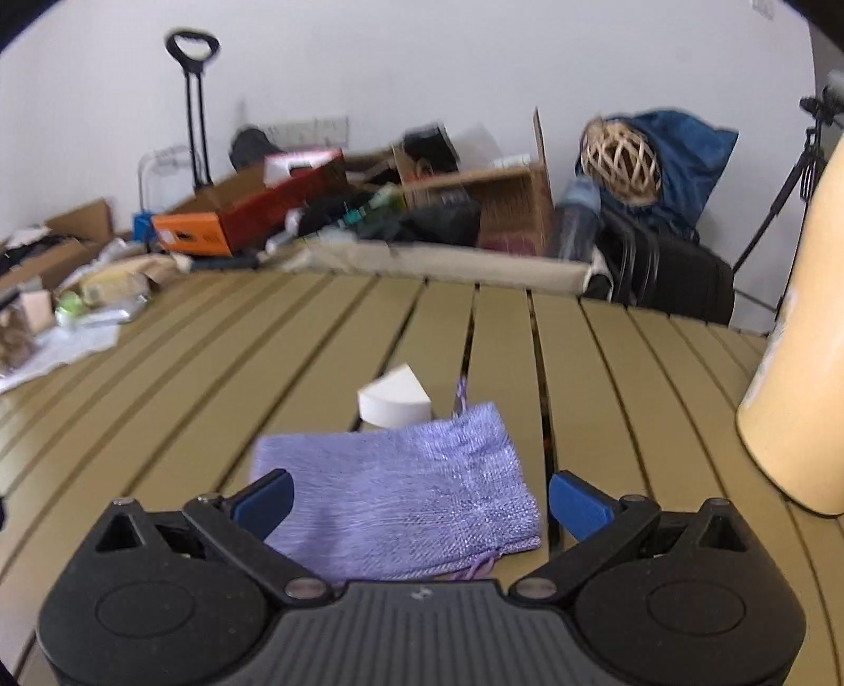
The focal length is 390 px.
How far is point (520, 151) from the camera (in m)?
0.81
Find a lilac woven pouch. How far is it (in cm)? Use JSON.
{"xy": [405, 491], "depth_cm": 18.7}
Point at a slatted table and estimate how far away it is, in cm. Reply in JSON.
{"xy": [316, 338], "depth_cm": 33.2}
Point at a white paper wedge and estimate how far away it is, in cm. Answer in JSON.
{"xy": [392, 404], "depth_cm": 22.6}
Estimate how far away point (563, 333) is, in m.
0.35
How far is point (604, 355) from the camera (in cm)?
32.2
